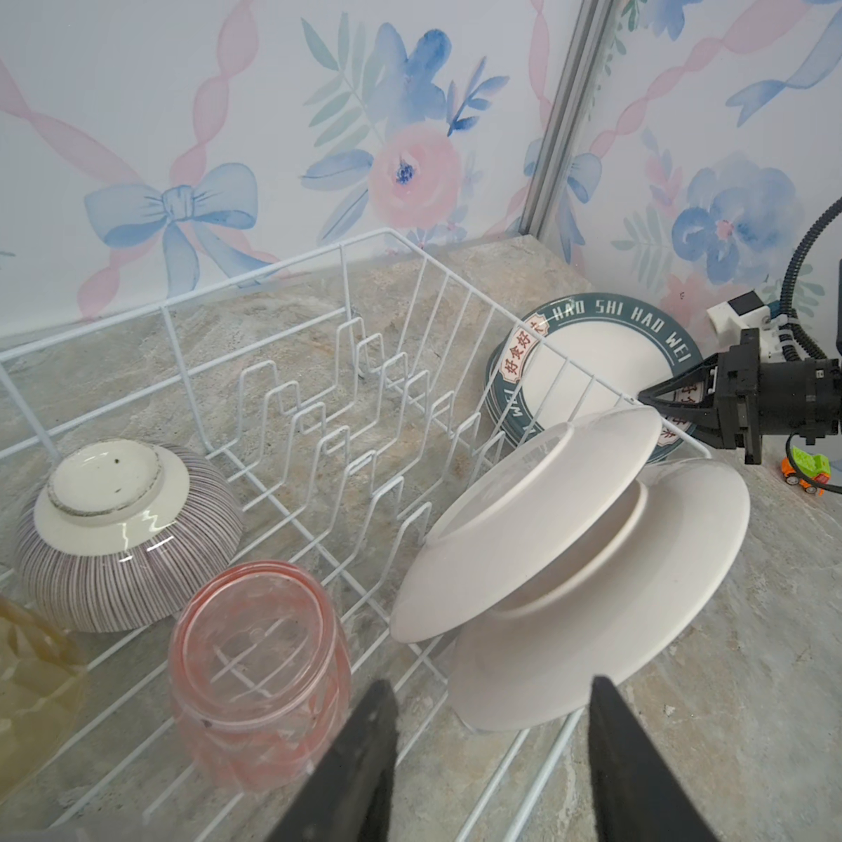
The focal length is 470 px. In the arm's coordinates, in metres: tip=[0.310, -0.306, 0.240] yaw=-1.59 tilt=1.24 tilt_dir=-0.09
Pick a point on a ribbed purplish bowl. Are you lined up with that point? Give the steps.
Ribbed purplish bowl: at (127, 532)
Going straight down, the gripper lands: below the image
Gap right in the image ~ -0.157 m
Gap up in the image ~ 0.108 m
Image right, in the arm's axes = (cos(yaw), sin(yaw)) = (cos(-1.59), sin(-1.59)) = (-0.019, -1.000)
Image up, in the arm's axes = (-sin(yaw), cos(yaw)) = (1.000, -0.019)
Move = gap right * image right + gap up * image up = -0.157 * (-0.019, -1.000) + 0.108 * (1.000, -0.019) = (0.111, 0.155) m
New position = tip + move = (0.310, -0.306) + (0.111, 0.155) = (0.421, -0.151) m
Length of the move = sqrt(0.111**2 + 0.155**2) = 0.191 m
Lined up (within 0.02 m)? 0.191 >= 0.02, so no
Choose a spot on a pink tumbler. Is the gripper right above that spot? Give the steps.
Pink tumbler: at (259, 663)
Going straight down, the gripper lands: below the image
Gap right in the image ~ -0.068 m
Gap up in the image ~ 0.042 m
Image right, in the arm's axes = (cos(yaw), sin(yaw)) = (cos(-1.59), sin(-1.59)) = (-0.019, -1.000)
Image up, in the arm's axes = (-sin(yaw), cos(yaw)) = (1.000, -0.019)
Move = gap right * image right + gap up * image up = -0.068 * (-0.019, -1.000) + 0.042 * (1.000, -0.019) = (0.043, 0.067) m
New position = tip + move = (0.310, -0.306) + (0.043, 0.067) = (0.353, -0.239) m
Length of the move = sqrt(0.043**2 + 0.067**2) = 0.080 m
Lined up (within 0.02 m)? 0.080 >= 0.02, so no
